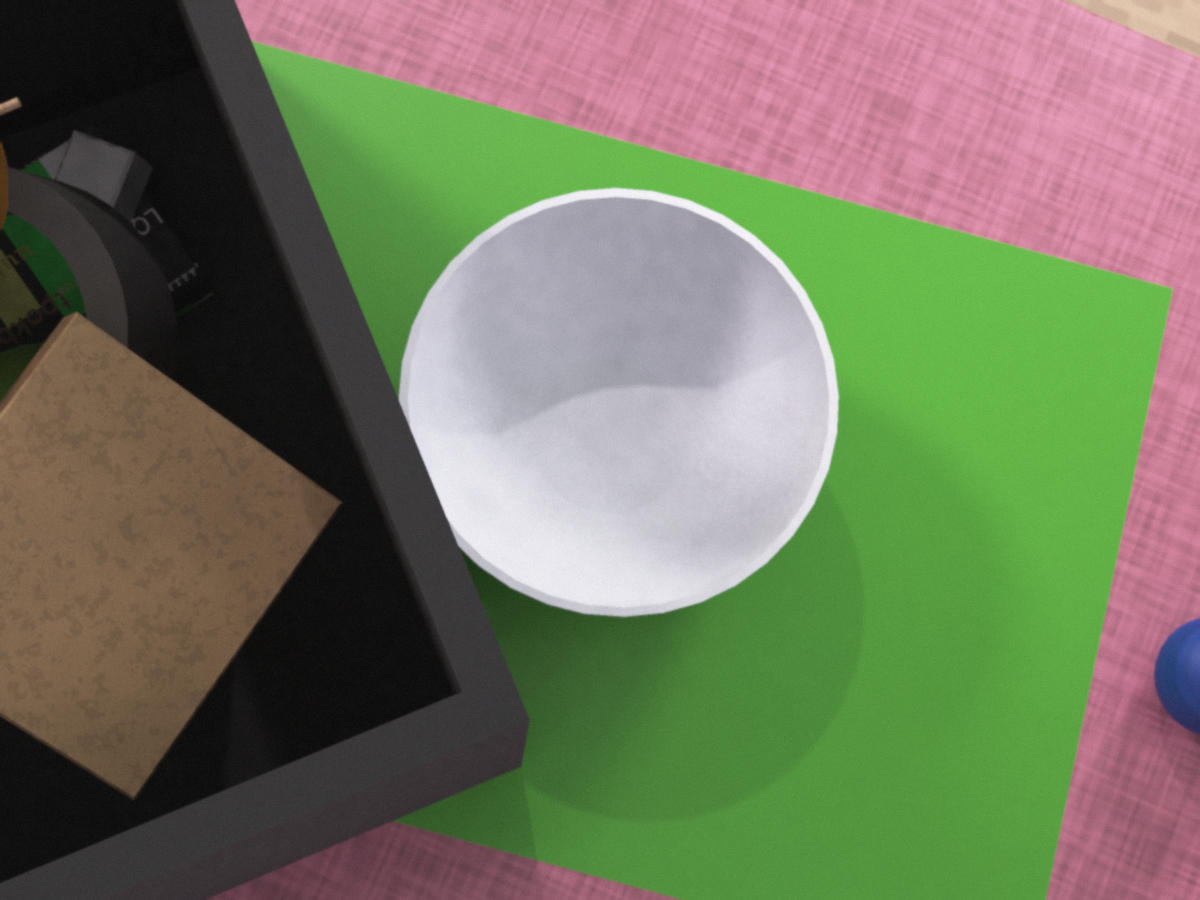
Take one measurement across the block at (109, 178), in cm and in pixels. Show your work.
Physical span ≈ 2.9 cm
Opposite edges: (62, 159), (142, 191)
Span in pixels = √((142 − 62)² + (191 − 159)²) = 86 px
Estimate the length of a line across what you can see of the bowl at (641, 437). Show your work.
Physical span ≈ 14.7 cm
Opposite edges: (543, 200), (707, 598)
Span in pixels = √((707 − 543)² + (598 − 200)²) = 430 px
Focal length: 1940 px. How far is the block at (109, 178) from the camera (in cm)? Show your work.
Depth = focal length × physical span ÷ span in pixels = 1940 × 2.9 ÷ 86 = 65.4 cm
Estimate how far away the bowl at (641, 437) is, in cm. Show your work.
Depth = focal length × physical span ÷ span in pixels = 1940 × 14.7 ÷ 430 = 66.3 cm
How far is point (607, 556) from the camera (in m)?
0.690
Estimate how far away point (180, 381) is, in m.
0.705
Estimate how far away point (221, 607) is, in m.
0.537
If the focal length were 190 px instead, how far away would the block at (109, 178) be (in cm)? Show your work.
Depth = focal length × physical span ÷ span in pixels = 190 × 2.9 ÷ 86 = 6.4 cm
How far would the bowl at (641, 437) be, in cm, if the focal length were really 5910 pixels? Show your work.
Depth = focal length × physical span ÷ span in pixels = 5910 × 14.7 ÷ 430 = 202.0 cm
